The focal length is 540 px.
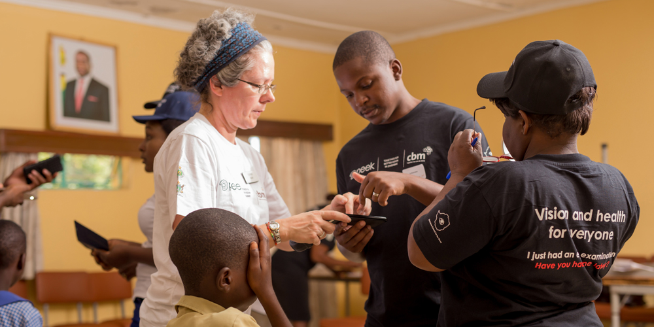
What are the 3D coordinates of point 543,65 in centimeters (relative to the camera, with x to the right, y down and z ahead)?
(51, -23, 127)

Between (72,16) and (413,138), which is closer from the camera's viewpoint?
(413,138)

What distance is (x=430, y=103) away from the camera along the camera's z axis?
211 centimetres

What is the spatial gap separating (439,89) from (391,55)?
4.70 metres

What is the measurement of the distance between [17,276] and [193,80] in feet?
4.43

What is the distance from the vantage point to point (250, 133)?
21.7 feet

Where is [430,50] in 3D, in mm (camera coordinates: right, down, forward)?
(1318, -1444, 6914)

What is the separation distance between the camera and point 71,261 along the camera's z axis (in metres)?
5.37

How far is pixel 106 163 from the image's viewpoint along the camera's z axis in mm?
5750

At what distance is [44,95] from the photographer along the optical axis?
5398 mm

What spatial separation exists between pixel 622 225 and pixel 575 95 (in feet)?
1.14

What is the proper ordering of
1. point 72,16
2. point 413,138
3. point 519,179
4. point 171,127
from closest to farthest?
1. point 519,179
2. point 413,138
3. point 171,127
4. point 72,16

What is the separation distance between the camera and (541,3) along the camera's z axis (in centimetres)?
597

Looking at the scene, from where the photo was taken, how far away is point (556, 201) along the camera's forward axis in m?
1.23

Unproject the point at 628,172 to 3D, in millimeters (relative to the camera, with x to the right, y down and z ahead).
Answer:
(3063, 96, 5484)

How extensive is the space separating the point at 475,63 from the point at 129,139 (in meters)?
4.04

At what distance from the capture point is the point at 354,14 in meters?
6.30

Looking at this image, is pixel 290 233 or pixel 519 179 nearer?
pixel 519 179

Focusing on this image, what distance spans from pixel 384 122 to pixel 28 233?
14.0 feet

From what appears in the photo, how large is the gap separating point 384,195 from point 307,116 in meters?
5.84

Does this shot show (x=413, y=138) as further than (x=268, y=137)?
No

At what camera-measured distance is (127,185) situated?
582 cm

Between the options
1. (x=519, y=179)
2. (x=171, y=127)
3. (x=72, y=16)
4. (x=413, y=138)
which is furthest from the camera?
(x=72, y=16)
